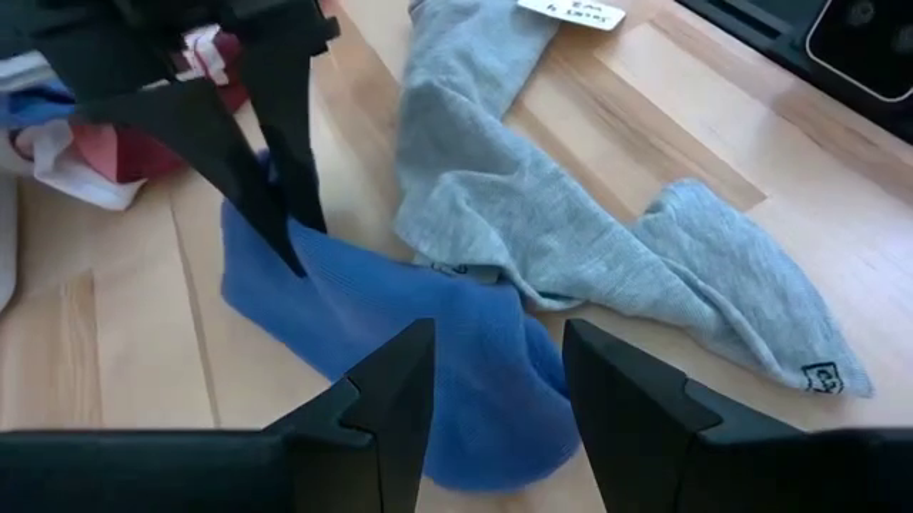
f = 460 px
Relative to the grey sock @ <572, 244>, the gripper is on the left.
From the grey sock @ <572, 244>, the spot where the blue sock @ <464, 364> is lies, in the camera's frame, 1.5 inches left, 1.4 inches down and 1.1 inches back.
